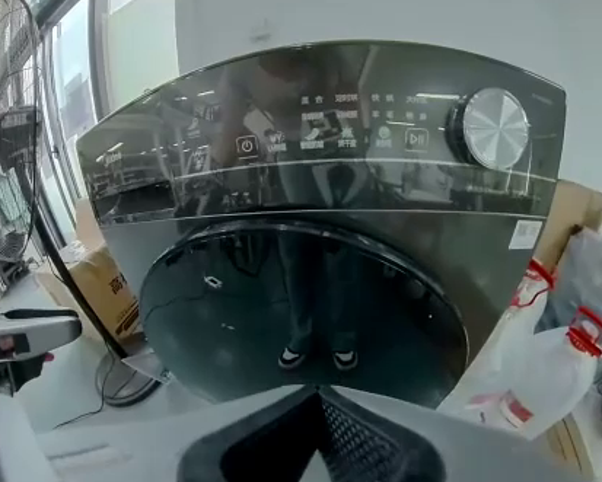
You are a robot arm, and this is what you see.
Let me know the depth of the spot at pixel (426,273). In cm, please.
about 18.9 centimetres
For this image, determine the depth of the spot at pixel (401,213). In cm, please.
about 17.9 centimetres
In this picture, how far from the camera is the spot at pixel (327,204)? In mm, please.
about 188 millimetres
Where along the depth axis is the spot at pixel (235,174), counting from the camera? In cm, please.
about 19.3 centimetres
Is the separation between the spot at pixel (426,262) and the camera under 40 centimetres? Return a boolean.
true
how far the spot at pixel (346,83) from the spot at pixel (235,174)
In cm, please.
about 11.5 centimetres
